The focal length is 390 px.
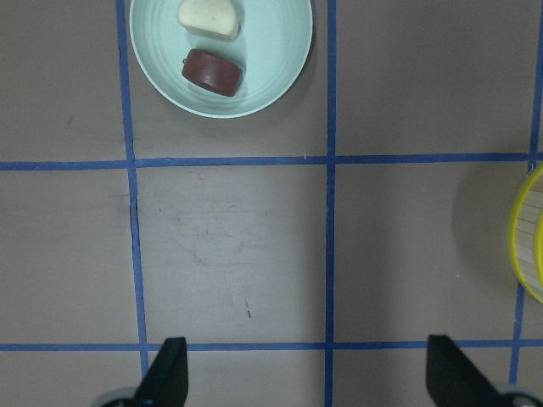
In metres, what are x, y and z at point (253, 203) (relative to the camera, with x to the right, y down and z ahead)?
(-0.027, 0.000, 0.482)

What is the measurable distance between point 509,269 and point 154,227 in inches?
17.54

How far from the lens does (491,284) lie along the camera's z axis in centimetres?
49.3

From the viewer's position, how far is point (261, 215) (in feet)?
1.587

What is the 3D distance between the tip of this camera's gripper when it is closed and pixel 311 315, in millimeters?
354

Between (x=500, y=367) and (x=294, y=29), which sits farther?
(x=500, y=367)

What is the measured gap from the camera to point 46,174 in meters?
0.479

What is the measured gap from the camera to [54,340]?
1.677 feet

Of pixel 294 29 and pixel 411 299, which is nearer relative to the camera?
pixel 294 29

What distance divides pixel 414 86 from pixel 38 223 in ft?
1.596

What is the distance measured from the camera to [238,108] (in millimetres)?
452

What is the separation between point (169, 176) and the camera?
478mm

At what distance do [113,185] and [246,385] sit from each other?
0.310 meters

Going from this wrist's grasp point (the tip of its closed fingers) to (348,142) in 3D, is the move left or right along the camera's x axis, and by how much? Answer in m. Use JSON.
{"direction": "right", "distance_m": 0.076}

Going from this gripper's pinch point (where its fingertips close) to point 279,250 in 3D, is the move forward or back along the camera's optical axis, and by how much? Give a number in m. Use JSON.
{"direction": "forward", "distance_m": 0.330}

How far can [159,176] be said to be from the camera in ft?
1.568

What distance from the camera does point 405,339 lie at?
1.660 feet

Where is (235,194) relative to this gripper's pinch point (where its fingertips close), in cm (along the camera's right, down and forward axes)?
(-6.0, -6.8, 32.0)

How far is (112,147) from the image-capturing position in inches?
18.62

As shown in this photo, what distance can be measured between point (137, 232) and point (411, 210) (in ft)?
1.114

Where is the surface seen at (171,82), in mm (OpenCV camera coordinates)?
(-119, -139, 453)

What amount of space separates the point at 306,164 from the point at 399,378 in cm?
30.6

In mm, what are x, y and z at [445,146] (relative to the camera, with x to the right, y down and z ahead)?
(204, -68, 469)

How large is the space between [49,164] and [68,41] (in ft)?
0.485

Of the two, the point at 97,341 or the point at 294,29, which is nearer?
the point at 294,29
